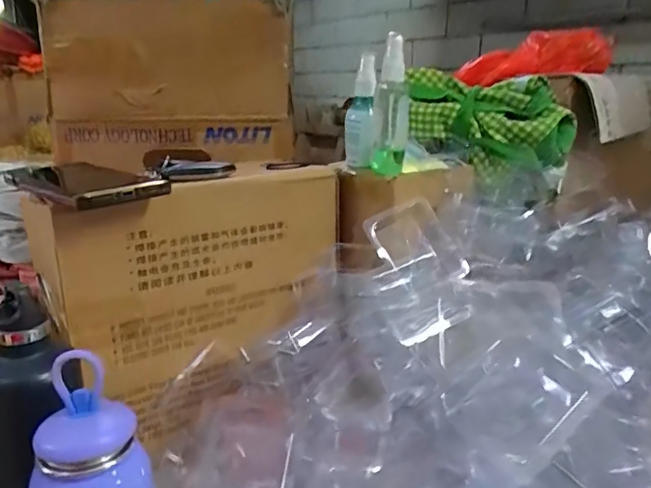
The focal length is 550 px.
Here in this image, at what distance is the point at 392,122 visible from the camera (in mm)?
595

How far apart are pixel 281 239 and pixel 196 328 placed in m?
0.121

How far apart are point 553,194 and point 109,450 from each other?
50.1 centimetres

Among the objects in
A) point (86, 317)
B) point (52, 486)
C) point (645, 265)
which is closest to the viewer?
point (52, 486)

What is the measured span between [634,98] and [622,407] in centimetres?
50.5

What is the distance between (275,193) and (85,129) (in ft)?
1.219

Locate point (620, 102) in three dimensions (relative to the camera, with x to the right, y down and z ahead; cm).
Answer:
(38.4, -18.5, 71.9)

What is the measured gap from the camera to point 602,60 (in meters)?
0.742

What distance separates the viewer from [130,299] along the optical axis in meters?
0.485

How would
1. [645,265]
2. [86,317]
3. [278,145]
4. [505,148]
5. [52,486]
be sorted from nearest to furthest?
[52,486] < [86,317] < [645,265] < [505,148] < [278,145]

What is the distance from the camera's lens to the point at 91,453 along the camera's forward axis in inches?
13.36

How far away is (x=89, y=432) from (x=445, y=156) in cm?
47.2

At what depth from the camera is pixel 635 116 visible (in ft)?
2.452

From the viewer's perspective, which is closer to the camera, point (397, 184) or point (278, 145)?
point (397, 184)

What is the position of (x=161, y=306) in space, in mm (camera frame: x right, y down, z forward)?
(-149, 56, 500)

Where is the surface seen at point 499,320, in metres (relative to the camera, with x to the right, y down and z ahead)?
(0.146, 0.064, 0.461)

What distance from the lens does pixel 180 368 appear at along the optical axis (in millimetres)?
531

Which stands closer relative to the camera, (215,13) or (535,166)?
(535,166)

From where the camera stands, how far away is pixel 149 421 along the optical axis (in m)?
0.522

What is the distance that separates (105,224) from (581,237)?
0.462m

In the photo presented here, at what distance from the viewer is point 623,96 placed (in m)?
0.730

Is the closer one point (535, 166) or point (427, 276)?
point (427, 276)

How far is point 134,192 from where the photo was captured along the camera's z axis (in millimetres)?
434
